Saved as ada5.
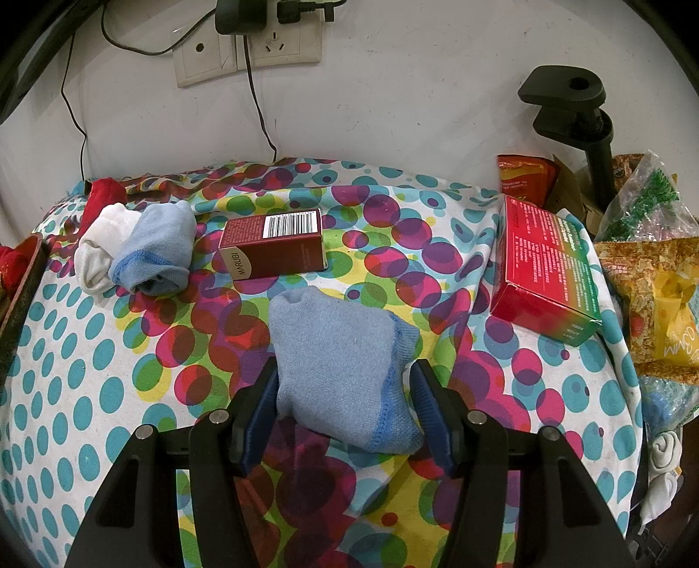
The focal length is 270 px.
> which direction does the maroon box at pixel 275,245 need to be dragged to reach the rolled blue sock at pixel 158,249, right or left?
left
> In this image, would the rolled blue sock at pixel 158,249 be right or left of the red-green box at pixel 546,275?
left
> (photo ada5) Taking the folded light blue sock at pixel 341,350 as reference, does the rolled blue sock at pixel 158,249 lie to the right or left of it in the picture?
left
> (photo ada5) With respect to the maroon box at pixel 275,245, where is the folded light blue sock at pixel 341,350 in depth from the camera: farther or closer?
closer
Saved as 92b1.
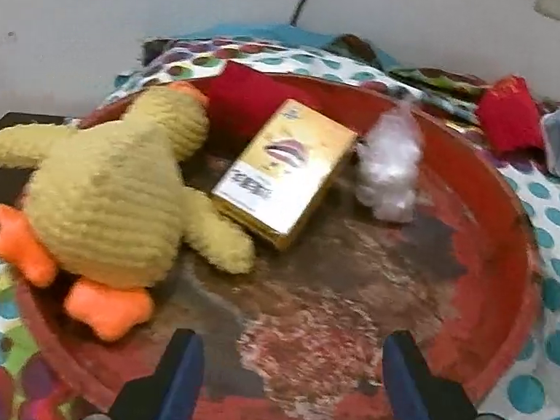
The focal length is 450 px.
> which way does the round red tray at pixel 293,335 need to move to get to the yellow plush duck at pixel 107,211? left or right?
left
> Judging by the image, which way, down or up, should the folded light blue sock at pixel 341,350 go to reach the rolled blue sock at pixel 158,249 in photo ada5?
up
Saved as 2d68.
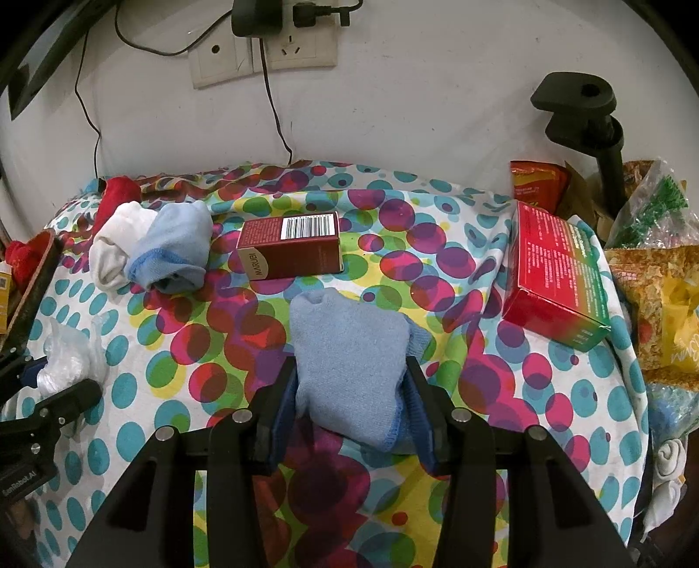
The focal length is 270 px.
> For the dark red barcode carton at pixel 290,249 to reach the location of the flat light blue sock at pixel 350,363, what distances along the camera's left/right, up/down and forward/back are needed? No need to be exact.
right by 0.03 m / down by 0.05 m / back by 0.06 m
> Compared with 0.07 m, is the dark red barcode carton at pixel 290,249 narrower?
yes
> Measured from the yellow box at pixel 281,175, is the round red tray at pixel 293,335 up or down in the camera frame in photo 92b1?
down
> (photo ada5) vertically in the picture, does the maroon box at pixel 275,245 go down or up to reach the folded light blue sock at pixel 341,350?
down
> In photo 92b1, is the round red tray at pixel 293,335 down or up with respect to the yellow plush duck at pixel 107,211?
down
